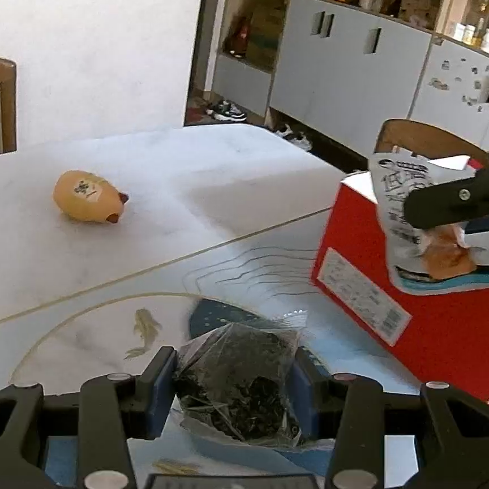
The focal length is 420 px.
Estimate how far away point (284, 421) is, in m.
0.119
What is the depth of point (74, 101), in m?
1.117
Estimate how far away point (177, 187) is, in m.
0.488
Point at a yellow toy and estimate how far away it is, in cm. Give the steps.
Location: (82, 196)
Edge pixels: (79, 220), (98, 176)
Size in the image = sqrt((98 - 79)^2 + (220 - 176)^2) = 48 px
Real size ≈ 4.6 cm
Depth = focal length * real size / size in the image = 420 * 4.6 / 48 = 40.2 cm
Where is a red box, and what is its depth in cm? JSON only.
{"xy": [463, 339], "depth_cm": 27.4}
